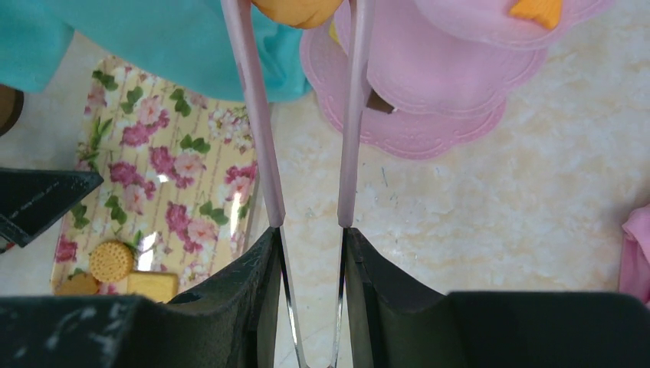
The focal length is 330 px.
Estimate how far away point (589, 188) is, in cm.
40.7
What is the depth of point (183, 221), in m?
0.394
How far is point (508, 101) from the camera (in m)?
0.411
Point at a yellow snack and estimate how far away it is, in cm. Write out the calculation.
Position in the image: (154, 285)
Edges: (127, 284), (177, 288)
Apparent size = √((177 - 127)² + (288 - 284)²) = 50 px
Real size ≈ 5.9 cm
Distance = focal length × real size / apparent size = 330 × 5.9 / 50 = 38.9 cm
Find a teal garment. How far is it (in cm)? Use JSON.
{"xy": [165, 34], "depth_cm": 23.2}
